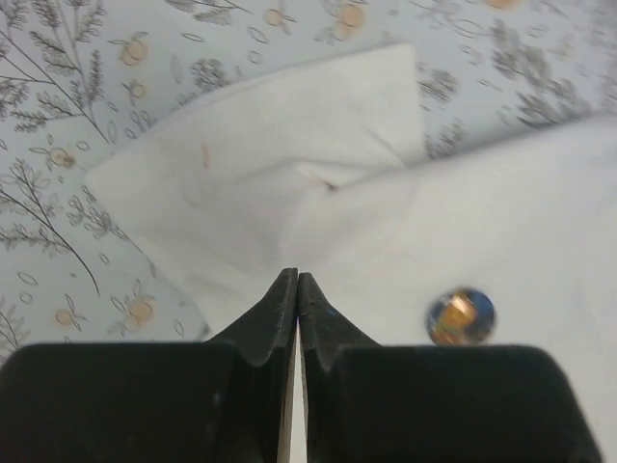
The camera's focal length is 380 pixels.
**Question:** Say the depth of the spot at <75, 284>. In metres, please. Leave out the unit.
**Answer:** 0.211

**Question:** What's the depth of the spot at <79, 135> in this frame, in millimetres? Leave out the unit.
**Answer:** 198

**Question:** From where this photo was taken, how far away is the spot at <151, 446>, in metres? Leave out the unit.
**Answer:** 0.029

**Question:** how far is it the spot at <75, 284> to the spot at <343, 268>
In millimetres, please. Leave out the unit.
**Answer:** 153

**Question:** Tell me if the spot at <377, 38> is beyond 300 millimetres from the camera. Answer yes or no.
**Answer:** No.

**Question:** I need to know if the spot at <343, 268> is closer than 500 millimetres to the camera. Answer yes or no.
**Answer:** Yes.

